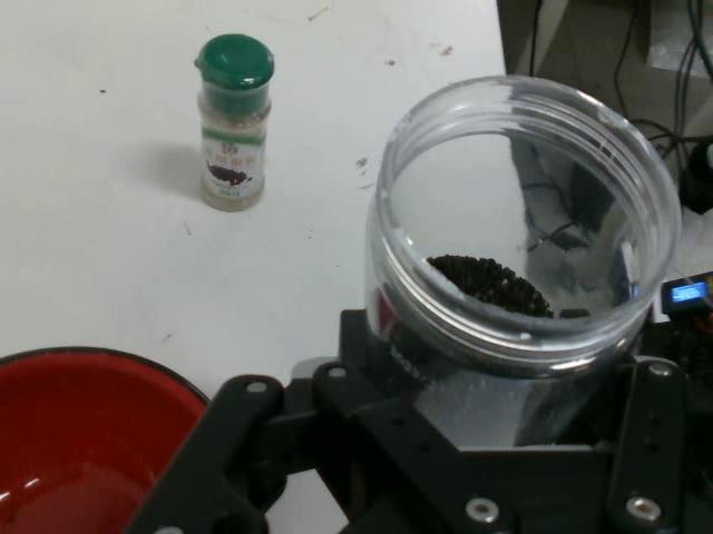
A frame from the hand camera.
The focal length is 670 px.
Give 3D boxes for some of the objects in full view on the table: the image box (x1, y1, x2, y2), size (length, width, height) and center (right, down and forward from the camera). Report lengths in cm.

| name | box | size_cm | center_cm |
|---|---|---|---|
| green-capped spice bottle | [195, 34, 274, 211] | [3.6, 3.5, 10.4] | [-6.6, -7.2, 37.0] |

